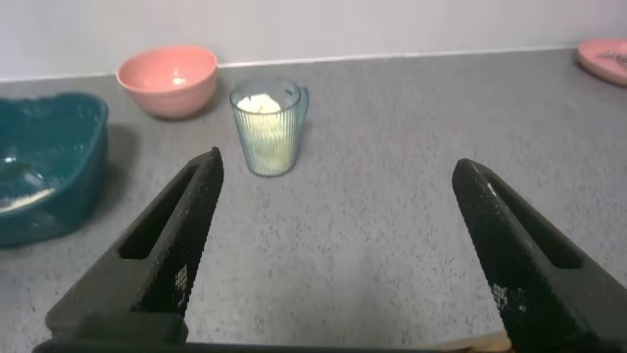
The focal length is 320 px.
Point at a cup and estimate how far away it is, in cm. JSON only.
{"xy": [265, 129], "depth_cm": 36.4}
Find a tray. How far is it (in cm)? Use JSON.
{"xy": [68, 127], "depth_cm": 43.3}
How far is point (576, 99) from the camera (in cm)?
58.2
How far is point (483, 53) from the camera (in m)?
0.706
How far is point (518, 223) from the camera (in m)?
0.087
